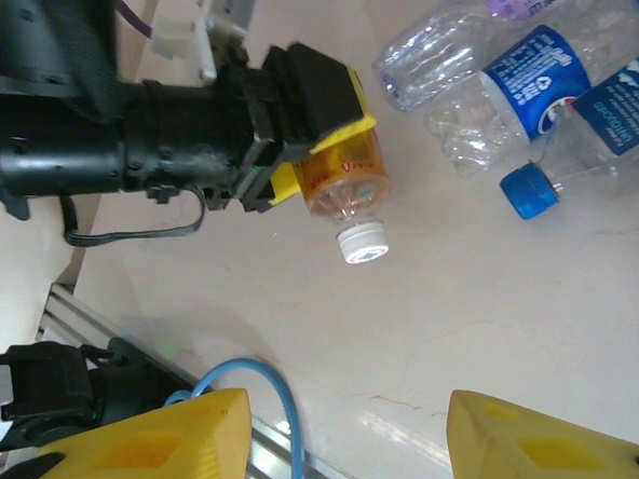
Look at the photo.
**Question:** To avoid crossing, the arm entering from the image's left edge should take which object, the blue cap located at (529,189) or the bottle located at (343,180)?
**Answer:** The bottle.

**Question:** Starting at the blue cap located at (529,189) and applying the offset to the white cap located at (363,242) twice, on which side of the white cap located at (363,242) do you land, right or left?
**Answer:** Left.

